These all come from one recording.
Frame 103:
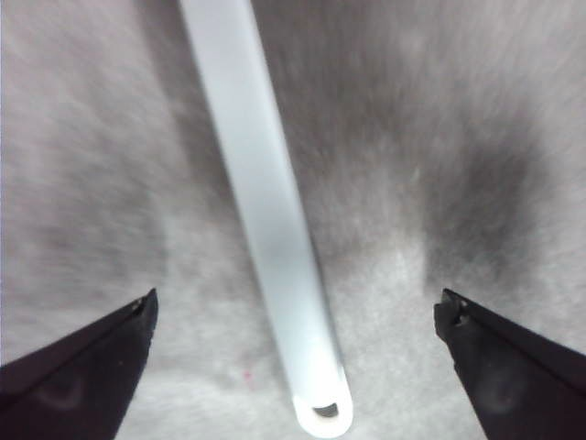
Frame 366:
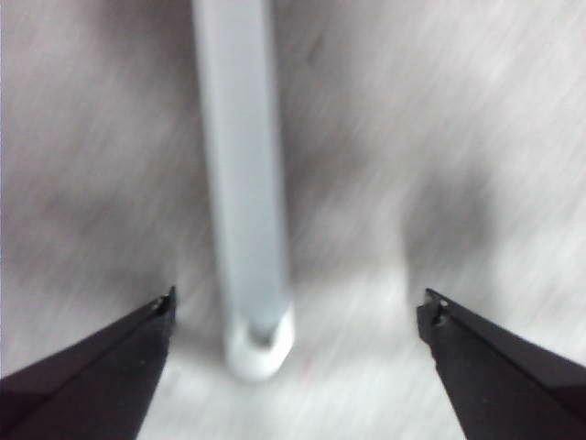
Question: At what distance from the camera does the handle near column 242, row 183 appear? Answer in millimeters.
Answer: The handle near column 242, row 183 sits 136 mm from the camera.

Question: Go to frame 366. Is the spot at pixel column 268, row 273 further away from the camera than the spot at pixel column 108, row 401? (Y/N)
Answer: Y

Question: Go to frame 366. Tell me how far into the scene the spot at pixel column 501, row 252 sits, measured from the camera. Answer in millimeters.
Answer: The distance between the camera and the spot at pixel column 501, row 252 comes out to 151 mm.

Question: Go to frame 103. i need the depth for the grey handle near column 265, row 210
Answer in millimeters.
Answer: The grey handle near column 265, row 210 is at a depth of 134 mm.

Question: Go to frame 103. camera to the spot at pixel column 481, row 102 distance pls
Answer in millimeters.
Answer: The spot at pixel column 481, row 102 appears at a camera distance of 147 mm.

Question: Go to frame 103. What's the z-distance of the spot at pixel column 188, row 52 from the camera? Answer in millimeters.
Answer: The z-distance from the camera to the spot at pixel column 188, row 52 is 145 mm.

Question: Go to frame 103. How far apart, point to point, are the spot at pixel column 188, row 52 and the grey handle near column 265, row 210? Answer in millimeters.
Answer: The direct distance between the spot at pixel column 188, row 52 and the grey handle near column 265, row 210 works out to 63 mm.

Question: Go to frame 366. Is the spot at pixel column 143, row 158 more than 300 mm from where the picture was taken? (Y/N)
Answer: N

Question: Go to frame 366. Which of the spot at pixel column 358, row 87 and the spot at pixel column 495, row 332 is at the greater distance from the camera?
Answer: Depth comparison of the spot at pixel column 358, row 87 and the spot at pixel column 495, row 332: the farther is the spot at pixel column 358, row 87.

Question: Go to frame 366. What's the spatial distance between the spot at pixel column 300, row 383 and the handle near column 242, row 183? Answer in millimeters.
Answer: The distance from the spot at pixel column 300, row 383 to the handle near column 242, row 183 is 70 mm.

